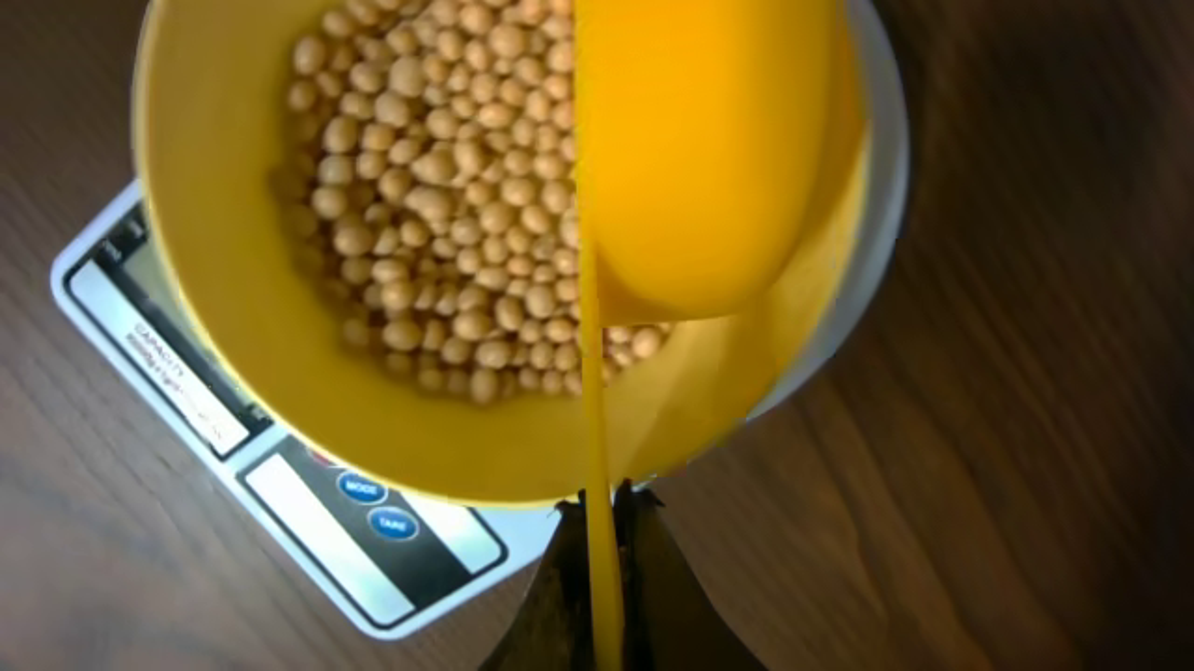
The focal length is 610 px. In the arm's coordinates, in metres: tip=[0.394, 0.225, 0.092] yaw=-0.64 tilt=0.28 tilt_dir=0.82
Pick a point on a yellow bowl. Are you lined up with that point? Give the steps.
Yellow bowl: pixel (461, 453)
Going straight down, the gripper lands at: (582, 397)
Gap right in the image ~ -0.030 m
Gap up in the image ~ -0.002 m
Image right, in the arm's axes = (cos(yaw), sin(yaw)) = (cos(-0.64), sin(-0.64)) = (0.802, -0.597)
Image up, in the arm's axes = (-sin(yaw), cos(yaw)) = (0.597, 0.802)
Move = gap right * image right + gap up * image up = -0.030 * (0.802, -0.597) + (-0.002) * (0.597, 0.802) = (-0.025, 0.016) m
Target = tip + move = (0.394, 0.225) + (-0.025, 0.016) = (0.369, 0.241) m
Distance to move = sqrt((-0.025)**2 + 0.016**2) = 0.030 m
Lined up (within 0.02 m)? 0.030 >= 0.02, so no
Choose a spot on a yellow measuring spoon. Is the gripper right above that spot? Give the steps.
Yellow measuring spoon: pixel (702, 71)
Going straight down, the gripper lands at: (582, 397)
Gap right in the image ~ 0.017 m
Gap up in the image ~ 0.075 m
Image right, in the arm's axes = (cos(yaw), sin(yaw)) = (cos(-0.64), sin(-0.64)) = (0.802, -0.597)
Image up, in the arm's axes = (-sin(yaw), cos(yaw)) = (0.597, 0.802)
Move = gap right * image right + gap up * image up = 0.017 * (0.802, -0.597) + 0.075 * (0.597, 0.802) = (0.058, 0.050) m
Target = tip + move = (0.394, 0.225) + (0.058, 0.050) = (0.452, 0.275) m
Distance to move = sqrt(0.058**2 + 0.050**2) = 0.077 m
Lined up (within 0.02 m)? 0.077 >= 0.02, so no
